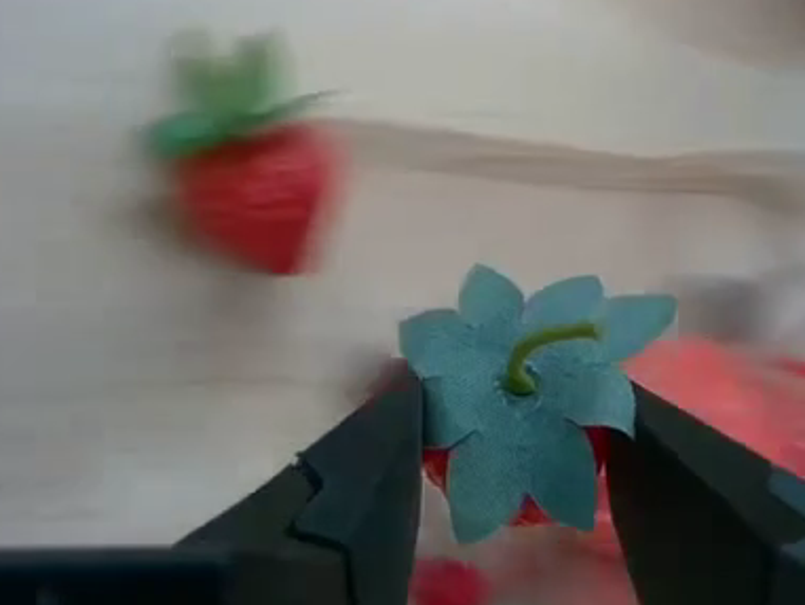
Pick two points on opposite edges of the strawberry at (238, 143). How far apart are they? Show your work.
Physical size: about 3.8 cm
Edges: (168, 118), (337, 180)
Size in pixels = sqrt((337 - 168)^2 + (180 - 118)^2) = 180 px
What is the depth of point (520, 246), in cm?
20.4
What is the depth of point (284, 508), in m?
0.06
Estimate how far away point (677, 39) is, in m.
0.24
